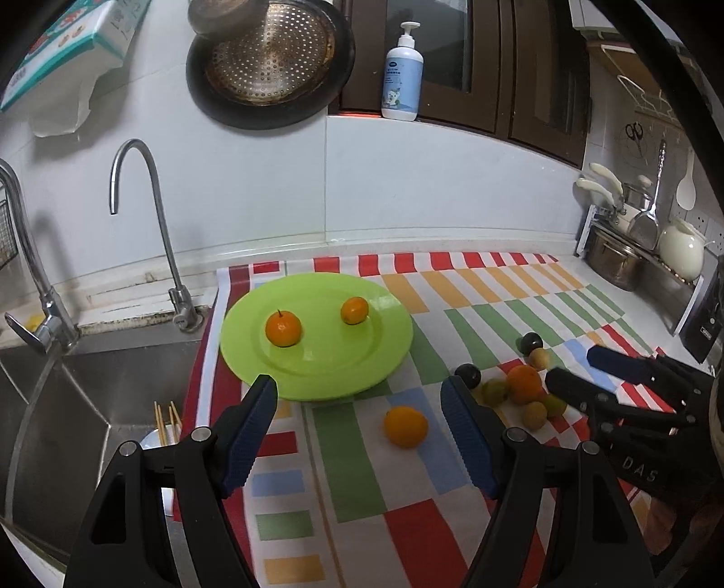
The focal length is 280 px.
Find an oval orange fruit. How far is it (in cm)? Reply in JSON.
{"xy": [283, 329], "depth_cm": 28.2}
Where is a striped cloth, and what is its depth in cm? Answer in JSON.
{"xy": [335, 507], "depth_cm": 16.5}
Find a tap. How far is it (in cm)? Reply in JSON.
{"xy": [187, 319], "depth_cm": 31.1}
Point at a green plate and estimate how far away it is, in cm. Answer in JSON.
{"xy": [338, 360], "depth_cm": 28.6}
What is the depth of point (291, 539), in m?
0.140
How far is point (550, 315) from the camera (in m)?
0.376
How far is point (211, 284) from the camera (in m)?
0.399
